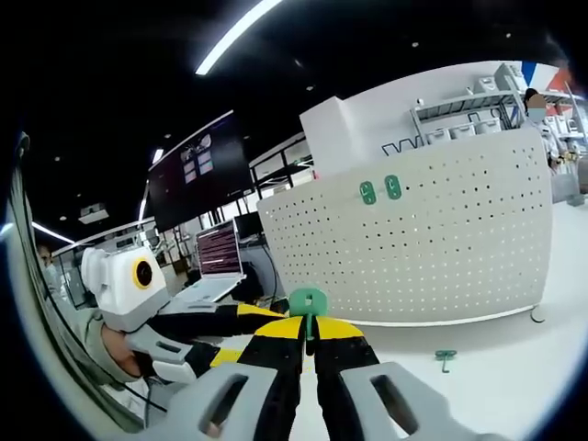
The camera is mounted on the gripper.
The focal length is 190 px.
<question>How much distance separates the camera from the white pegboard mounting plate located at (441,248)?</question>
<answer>The depth is 29.2 cm.</answer>
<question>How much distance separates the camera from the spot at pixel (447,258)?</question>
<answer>The depth is 28.7 cm.</answer>
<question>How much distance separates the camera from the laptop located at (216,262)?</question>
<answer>The depth is 82.0 cm.</answer>
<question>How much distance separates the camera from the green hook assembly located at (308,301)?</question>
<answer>The depth is 11.8 cm.</answer>
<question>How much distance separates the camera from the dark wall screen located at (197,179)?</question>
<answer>The depth is 68.9 cm.</answer>
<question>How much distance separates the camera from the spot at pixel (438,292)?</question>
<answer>The depth is 30.8 cm.</answer>
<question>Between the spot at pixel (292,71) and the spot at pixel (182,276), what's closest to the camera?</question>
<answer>The spot at pixel (292,71) sits closer.</answer>
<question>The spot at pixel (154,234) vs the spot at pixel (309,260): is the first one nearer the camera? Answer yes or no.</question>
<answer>no</answer>
